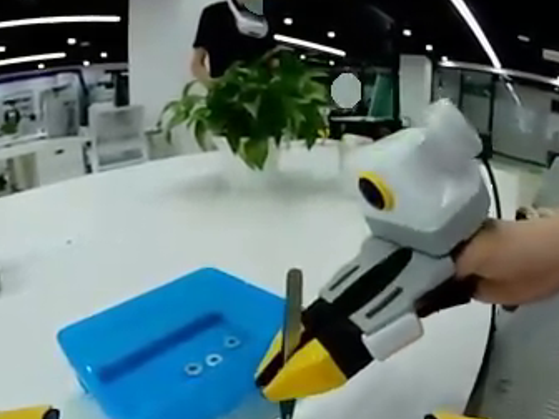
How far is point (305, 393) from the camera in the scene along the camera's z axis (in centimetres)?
18.2

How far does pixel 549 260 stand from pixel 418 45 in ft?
20.306

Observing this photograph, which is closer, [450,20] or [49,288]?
[49,288]

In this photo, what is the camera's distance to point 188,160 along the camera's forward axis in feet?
3.971

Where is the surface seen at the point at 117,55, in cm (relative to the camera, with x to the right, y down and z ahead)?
(-261.1, -264.4, 500.8)

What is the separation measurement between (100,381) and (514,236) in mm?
316

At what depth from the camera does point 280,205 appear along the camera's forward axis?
72.4 centimetres

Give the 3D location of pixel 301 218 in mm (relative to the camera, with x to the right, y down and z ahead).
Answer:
(42, 17, 648)

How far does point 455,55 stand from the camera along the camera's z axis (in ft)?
16.299

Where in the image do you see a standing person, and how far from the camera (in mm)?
(237, 37), 1453 mm

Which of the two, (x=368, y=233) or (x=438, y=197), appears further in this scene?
(x=368, y=233)

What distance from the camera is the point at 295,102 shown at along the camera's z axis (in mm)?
725

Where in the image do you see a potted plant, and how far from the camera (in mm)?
[257,108], 696 mm

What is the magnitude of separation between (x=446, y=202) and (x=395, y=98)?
1970 mm

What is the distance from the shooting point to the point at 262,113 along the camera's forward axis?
2.355 ft

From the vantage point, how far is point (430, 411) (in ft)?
0.739

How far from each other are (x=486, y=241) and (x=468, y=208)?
0.083 feet

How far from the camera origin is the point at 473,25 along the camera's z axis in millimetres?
3496

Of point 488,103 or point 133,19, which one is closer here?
point 133,19
